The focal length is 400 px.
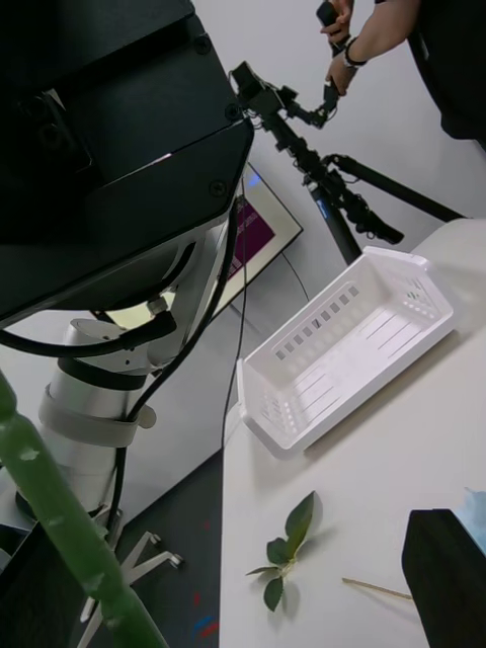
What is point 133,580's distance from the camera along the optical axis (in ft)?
6.795

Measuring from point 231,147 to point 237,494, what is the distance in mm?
687

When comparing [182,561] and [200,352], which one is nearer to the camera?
[182,561]

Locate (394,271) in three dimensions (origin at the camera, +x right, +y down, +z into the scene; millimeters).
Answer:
(274, -94, 696)

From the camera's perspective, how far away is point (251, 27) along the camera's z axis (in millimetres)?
1935

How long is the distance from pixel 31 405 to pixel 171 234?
2.674m

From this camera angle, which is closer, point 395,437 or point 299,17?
point 395,437

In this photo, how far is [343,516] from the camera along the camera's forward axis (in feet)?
1.587

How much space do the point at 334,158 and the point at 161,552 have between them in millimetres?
2242

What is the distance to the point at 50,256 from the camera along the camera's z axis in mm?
108

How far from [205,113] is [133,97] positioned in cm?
1.9

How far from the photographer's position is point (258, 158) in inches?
81.20

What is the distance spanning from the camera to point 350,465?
0.544 m

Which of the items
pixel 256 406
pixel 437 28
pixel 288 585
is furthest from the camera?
pixel 437 28

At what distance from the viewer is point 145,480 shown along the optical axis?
9.104ft

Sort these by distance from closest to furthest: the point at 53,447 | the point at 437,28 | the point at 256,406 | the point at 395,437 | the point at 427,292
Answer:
the point at 53,447 → the point at 395,437 → the point at 427,292 → the point at 256,406 → the point at 437,28

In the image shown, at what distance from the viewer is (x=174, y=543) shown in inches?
88.94

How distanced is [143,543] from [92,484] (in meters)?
2.433

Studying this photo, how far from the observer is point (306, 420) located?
2.272 feet

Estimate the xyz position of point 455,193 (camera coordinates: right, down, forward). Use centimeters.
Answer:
(117.7, -71.4, 214.0)

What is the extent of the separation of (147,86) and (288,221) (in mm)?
2070

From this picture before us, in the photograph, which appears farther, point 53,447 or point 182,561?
point 182,561

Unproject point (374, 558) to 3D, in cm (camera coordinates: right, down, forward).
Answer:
(14.2, 24.4, 41.2)
